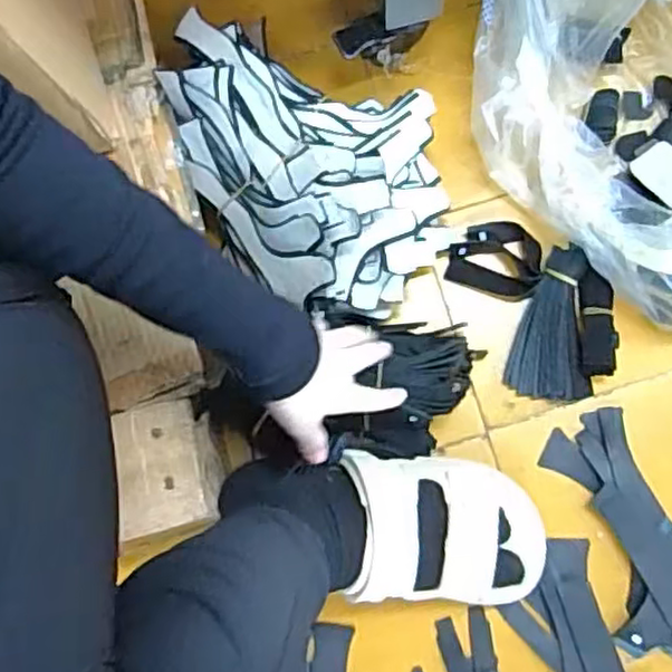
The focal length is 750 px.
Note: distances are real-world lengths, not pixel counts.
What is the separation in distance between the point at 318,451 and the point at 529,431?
21.0cm

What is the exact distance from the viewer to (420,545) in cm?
58.5

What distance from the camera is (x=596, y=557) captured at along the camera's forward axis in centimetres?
63.2

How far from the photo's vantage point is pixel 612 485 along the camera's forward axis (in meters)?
0.64

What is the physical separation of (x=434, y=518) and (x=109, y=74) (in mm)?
433

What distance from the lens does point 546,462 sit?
0.65 meters

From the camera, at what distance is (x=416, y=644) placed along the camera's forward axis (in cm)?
63.8

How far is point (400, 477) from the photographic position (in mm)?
599

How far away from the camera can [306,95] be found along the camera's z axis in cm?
63.6

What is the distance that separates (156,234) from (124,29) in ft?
0.98

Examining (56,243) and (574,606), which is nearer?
(56,243)

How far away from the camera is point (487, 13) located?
0.62 metres

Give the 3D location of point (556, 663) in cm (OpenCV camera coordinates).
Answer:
(17.7, 25.7, 62.4)

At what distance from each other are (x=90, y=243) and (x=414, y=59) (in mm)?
430

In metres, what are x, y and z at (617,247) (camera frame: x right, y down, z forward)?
(0.232, -0.073, 0.598)

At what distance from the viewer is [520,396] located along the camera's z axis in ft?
2.16

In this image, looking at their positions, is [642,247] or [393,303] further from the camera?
[393,303]

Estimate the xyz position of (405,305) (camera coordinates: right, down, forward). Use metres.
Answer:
(0.063, -0.029, 0.668)

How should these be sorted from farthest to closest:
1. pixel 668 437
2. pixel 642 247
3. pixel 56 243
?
1. pixel 668 437
2. pixel 642 247
3. pixel 56 243

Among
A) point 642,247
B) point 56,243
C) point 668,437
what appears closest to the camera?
point 56,243

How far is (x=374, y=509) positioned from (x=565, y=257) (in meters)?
0.27

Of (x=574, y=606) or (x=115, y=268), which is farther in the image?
(x=574, y=606)

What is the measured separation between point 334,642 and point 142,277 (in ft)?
1.22
